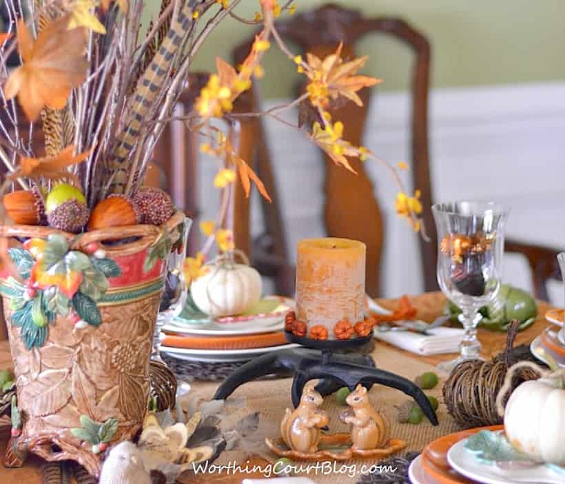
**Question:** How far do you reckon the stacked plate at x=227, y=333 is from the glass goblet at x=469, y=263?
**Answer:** Roughly 0.30 m

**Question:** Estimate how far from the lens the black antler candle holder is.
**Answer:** Roughly 1.57 m

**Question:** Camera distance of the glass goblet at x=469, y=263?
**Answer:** Roughly 1.75 m

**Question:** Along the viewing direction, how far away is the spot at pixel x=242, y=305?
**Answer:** Roughly 1.87 m

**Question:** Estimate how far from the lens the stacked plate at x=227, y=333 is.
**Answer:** Roughly 1.78 m

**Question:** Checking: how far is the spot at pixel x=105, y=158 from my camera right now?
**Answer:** Roughly 1.45 m

